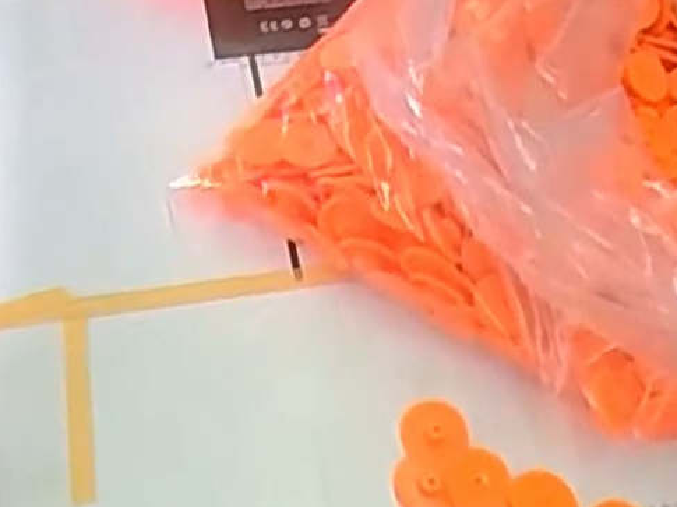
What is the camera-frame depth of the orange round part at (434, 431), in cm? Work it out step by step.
Opposite edges: (399, 430), (468, 430)
Real size across the line of sight ~ 2.3 cm
Apparent size = 468 - 399 = 69 px
Focal length ~ 1050 px
Distance from the camera = focal length * real size / apparent size = 1050 * 2.3 / 69 = 35.0 cm
